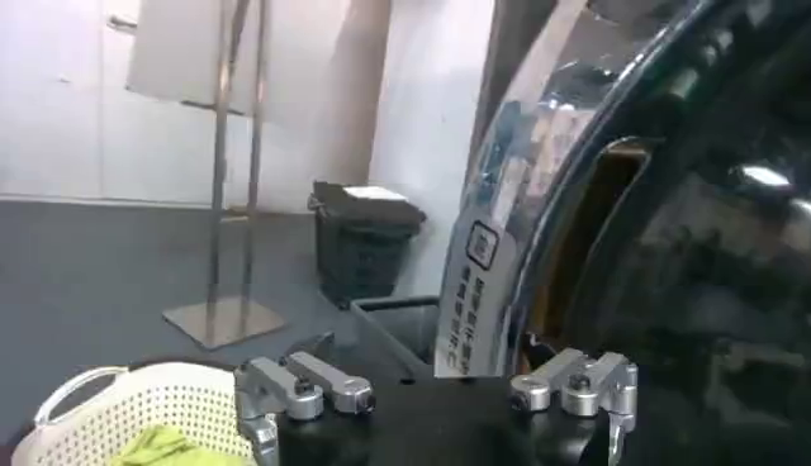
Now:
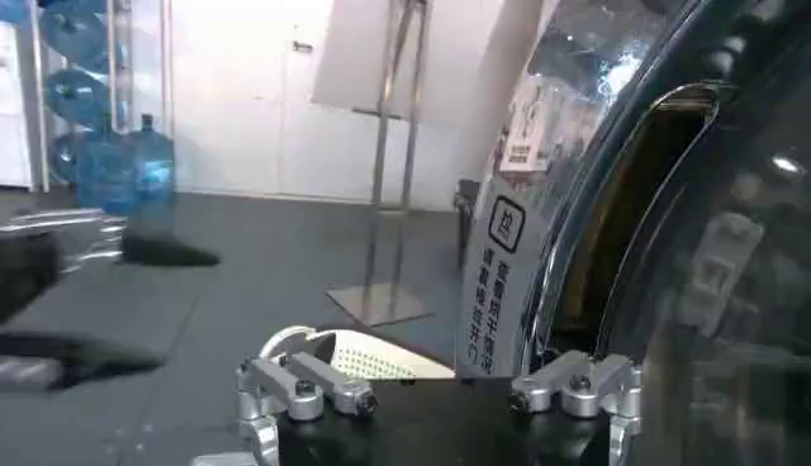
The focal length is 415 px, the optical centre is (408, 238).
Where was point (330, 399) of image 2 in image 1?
on the gripper
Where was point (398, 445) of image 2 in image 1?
on the gripper
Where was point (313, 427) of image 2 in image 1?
on the gripper
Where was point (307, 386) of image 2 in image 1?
on the gripper
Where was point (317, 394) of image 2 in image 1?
on the gripper
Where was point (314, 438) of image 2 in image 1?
on the gripper
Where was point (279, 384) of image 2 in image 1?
on the gripper
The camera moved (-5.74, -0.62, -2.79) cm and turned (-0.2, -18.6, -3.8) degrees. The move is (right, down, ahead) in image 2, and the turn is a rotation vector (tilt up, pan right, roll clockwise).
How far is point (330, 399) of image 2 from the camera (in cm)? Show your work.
In image 1: it moves with the camera, so can't triangulate
Depth by eye ≈ 13.2 cm
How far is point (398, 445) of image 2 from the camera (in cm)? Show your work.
In image 1: it moves with the camera, so can't triangulate
Depth by eye ≈ 11.6 cm
